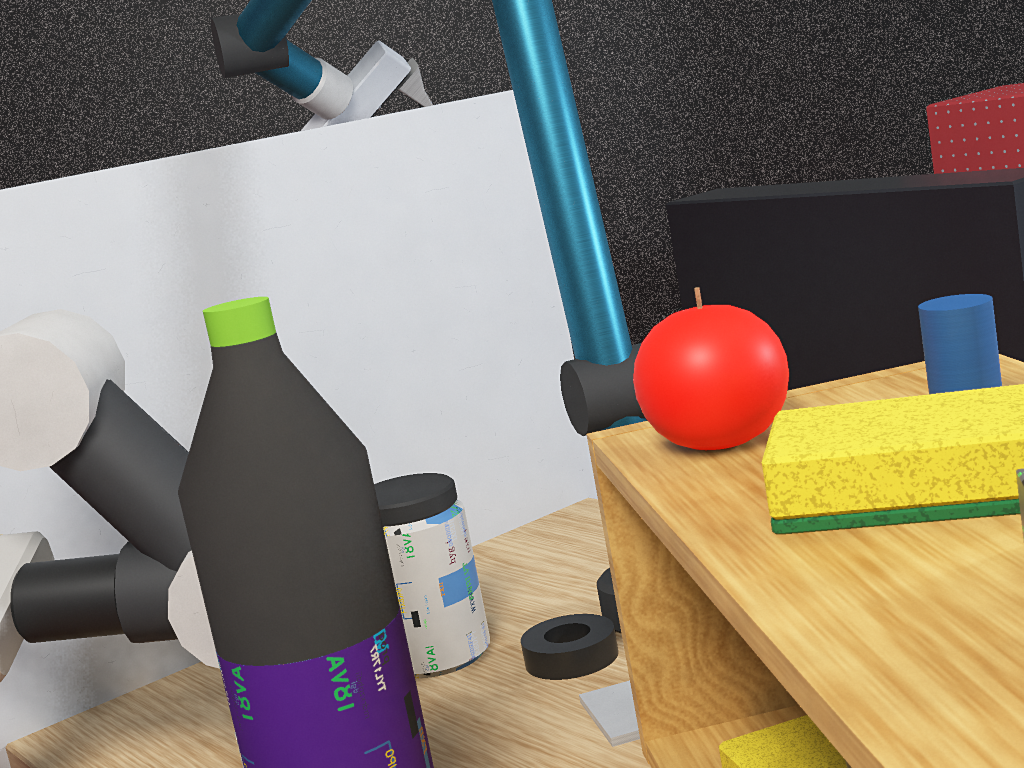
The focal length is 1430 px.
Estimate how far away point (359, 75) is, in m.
1.32
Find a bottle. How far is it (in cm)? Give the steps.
Location: (295, 564)
Edge pixels: (195, 563), (381, 523)
Size in the image = √((381 - 195)² + (563 - 523)²) = 190 px
Real size ≈ 8.5 cm
Depth = focal length × real size / size in the image = 1430 × 8.5 / 190 = 64.0 cm
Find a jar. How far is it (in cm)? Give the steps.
Location: (433, 572)
Edge pixels: (414, 474), (455, 670)
Size in the image = √((455 - 414)² + (670 - 474)²) = 200 px
Real size ≈ 13.8 cm
Depth = focal length × real size / size in the image = 1430 × 13.8 / 200 = 98.7 cm
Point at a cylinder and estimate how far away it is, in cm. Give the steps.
Location: (960, 343)
Edge pixels: (923, 347), (996, 338)
Size in the image = √((996 - 923)² + (347 - 338)²) = 74 px
Real size ≈ 3.2 cm
Depth = focal length × real size / size in the image = 1430 × 3.2 / 74 = 61.8 cm
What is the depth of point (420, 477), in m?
1.01
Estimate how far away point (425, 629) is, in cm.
96.7
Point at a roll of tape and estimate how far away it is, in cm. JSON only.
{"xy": [569, 646], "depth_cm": 94.1}
